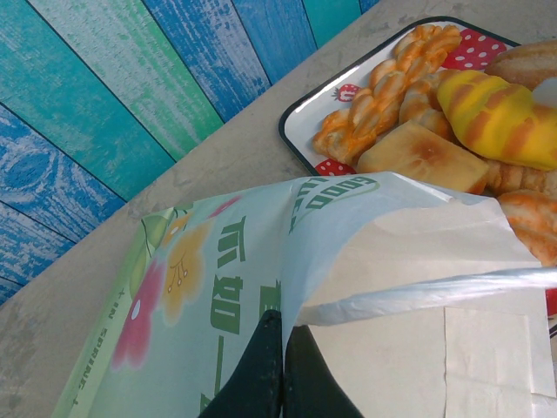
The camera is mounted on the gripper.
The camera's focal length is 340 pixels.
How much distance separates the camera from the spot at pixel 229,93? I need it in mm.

Depth: 499 millimetres.

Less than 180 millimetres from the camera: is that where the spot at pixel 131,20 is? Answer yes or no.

No.

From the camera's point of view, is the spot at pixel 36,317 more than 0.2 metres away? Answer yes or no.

Yes.

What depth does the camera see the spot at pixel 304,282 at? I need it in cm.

I'd estimate 9.2 centimetres.

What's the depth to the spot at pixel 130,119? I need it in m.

That's 0.444 metres.

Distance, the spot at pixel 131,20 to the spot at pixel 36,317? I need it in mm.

Around 387 millimetres, point to point.

